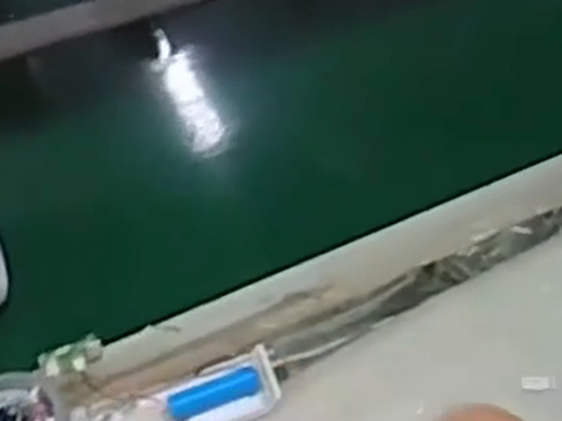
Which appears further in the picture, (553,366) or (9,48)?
(9,48)

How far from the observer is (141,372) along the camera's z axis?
0.560 meters

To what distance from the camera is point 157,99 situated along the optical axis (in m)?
0.980

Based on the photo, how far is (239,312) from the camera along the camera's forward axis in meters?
0.590

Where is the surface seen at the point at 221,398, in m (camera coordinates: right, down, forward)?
(-0.031, 0.101, 0.528)

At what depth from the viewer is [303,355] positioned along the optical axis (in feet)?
1.843

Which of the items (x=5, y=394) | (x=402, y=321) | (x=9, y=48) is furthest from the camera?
(x=9, y=48)

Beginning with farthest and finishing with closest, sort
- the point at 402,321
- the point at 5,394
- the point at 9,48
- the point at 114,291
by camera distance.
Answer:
the point at 114,291 → the point at 9,48 → the point at 402,321 → the point at 5,394

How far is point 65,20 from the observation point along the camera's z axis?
80.5 centimetres

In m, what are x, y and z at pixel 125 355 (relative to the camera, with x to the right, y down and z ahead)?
(-0.088, 0.083, 0.566)

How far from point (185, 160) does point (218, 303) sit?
416 millimetres

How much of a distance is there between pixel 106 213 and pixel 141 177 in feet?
0.162

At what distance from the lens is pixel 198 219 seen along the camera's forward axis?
1008 mm

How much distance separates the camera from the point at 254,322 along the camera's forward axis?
0.583 metres

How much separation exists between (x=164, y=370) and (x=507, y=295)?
8.10 inches

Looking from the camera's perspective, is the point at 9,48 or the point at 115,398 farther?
the point at 9,48

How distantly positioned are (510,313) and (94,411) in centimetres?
24.0

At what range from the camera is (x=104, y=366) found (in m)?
0.562

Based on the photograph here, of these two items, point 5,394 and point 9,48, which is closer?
point 5,394

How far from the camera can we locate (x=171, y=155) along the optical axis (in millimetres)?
990

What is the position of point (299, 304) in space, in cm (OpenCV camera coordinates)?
(1.2, 5.8, 58.9)

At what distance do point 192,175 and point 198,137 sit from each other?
1.57 inches

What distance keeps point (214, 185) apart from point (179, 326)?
1.390ft
